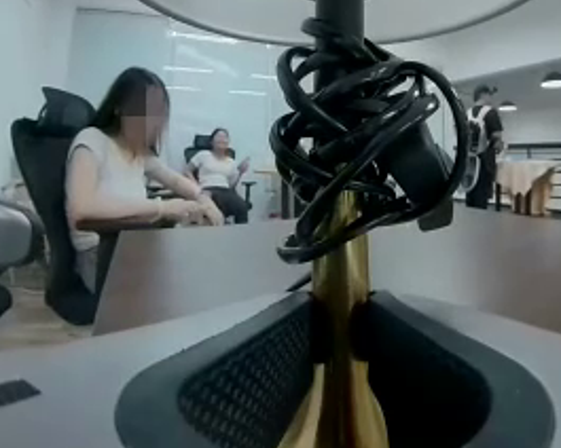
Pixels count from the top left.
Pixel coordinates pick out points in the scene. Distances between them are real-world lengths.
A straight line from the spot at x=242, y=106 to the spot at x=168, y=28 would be 110 cm long.
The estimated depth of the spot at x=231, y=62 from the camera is 307 cm.
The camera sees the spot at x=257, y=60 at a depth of 314 cm.
